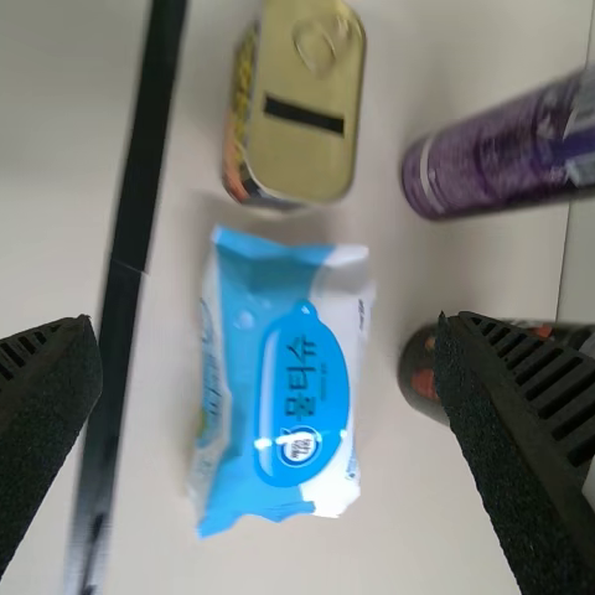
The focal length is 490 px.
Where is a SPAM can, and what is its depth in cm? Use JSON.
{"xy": [303, 107], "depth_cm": 22.9}
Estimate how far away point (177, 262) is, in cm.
25.2
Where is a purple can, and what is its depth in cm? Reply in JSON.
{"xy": [548, 132], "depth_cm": 20.9}
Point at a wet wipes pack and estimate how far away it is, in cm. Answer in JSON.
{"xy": [282, 384], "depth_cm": 21.5}
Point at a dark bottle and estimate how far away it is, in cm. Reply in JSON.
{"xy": [420, 372], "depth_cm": 28.4}
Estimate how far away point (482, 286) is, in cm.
34.1
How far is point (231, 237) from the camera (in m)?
0.233
